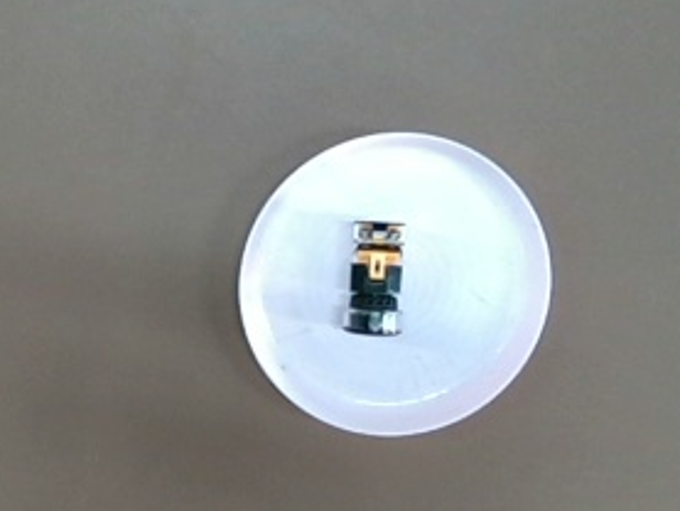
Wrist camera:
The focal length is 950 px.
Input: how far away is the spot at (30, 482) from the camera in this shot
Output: 59.3 cm.
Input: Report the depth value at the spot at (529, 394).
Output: 61.7 cm.
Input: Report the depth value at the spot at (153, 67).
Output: 55.9 cm.
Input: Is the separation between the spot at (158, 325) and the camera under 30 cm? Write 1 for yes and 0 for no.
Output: 0
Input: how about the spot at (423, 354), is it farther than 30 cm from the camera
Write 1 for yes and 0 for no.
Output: 1
